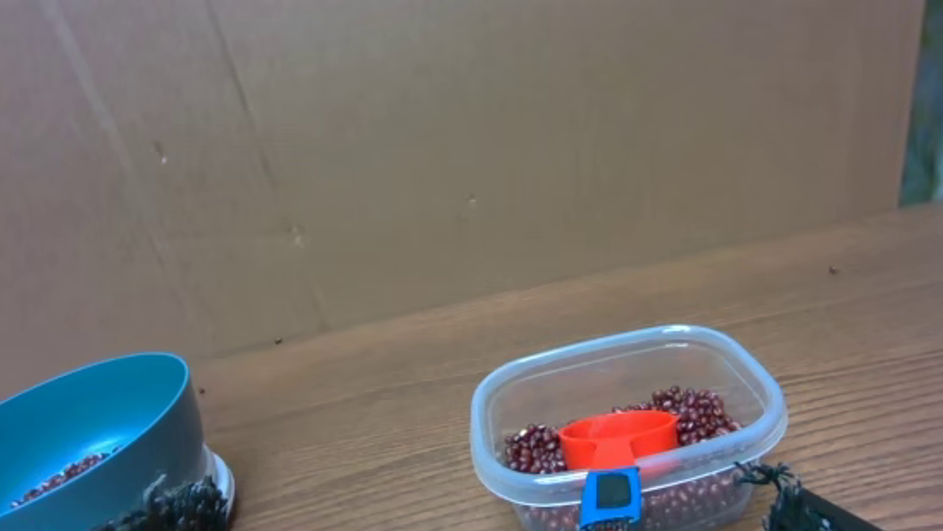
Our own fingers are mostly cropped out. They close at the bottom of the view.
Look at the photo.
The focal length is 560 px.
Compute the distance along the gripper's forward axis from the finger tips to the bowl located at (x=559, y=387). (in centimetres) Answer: roughly 22.9 centimetres
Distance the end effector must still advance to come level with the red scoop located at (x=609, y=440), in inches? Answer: roughly 6.0 inches
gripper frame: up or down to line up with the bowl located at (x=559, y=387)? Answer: down
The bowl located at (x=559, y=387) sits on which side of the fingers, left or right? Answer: right
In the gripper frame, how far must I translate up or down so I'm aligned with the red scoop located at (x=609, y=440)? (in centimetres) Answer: down: 10.4 centimetres
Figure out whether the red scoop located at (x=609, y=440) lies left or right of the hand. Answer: right
